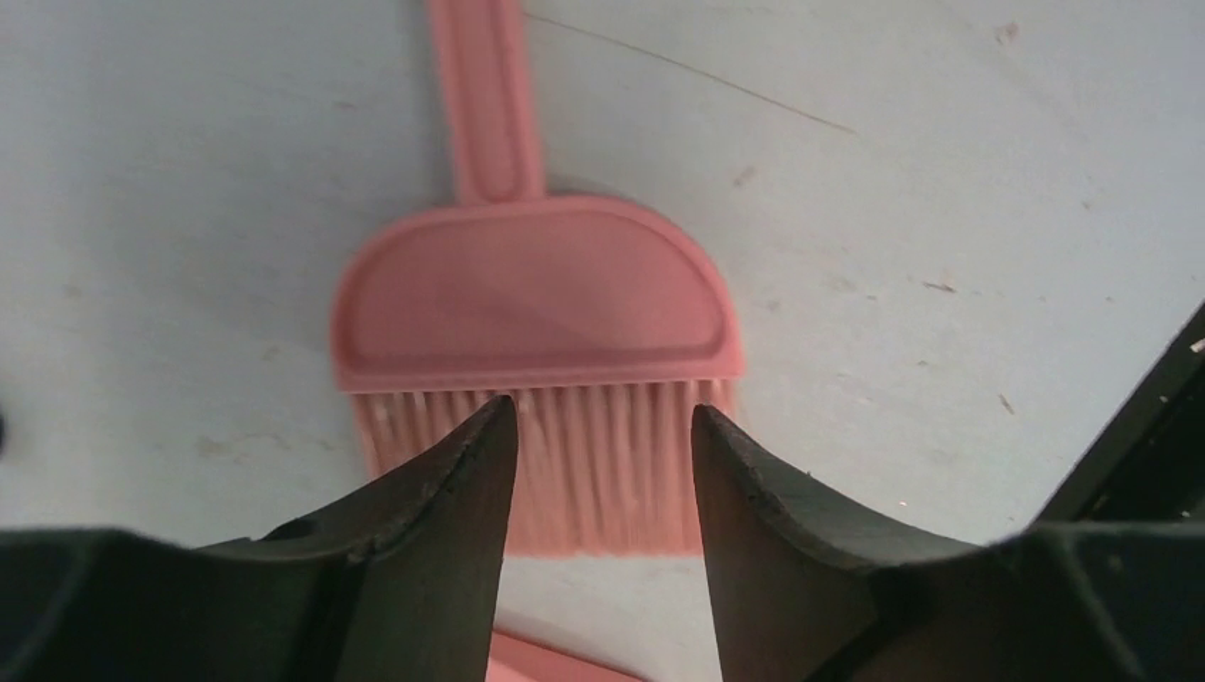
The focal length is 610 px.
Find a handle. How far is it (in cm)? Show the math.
Pixel: (483, 141)
Edges: (444, 105), (530, 93)
Size in the image = √((530 − 444)² + (105 − 93)²) = 87 px
True size ≈ 2.3 cm
Distance = focal length × true size ÷ size in the image = 610 × 2.3 ÷ 87 = 16.1 cm
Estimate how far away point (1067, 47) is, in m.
0.132
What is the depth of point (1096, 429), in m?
0.163
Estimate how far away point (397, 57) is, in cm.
16.1
